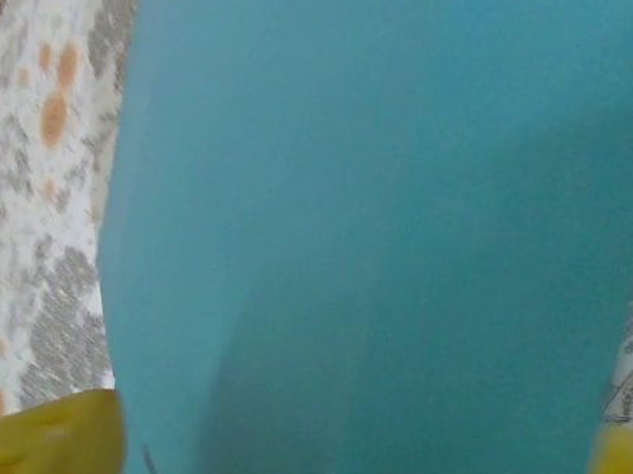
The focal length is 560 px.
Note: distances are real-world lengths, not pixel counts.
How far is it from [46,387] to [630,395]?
0.367m

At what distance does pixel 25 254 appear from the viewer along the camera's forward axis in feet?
1.374

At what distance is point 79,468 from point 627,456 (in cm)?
7.2

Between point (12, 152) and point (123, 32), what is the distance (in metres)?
0.172

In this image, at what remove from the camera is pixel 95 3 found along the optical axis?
14.36 inches

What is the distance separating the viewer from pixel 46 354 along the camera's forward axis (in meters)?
0.395

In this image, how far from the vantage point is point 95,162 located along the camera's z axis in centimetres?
36.0

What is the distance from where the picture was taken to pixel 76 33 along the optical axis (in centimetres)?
38.1

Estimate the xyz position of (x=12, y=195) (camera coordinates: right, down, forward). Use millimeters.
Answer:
(-250, -34, 437)

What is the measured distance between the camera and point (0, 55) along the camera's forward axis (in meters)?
0.462

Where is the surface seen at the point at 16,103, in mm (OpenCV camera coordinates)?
(-249, -110, 438)

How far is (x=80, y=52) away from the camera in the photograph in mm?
376

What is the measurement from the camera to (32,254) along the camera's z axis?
412mm

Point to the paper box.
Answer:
[381,181]
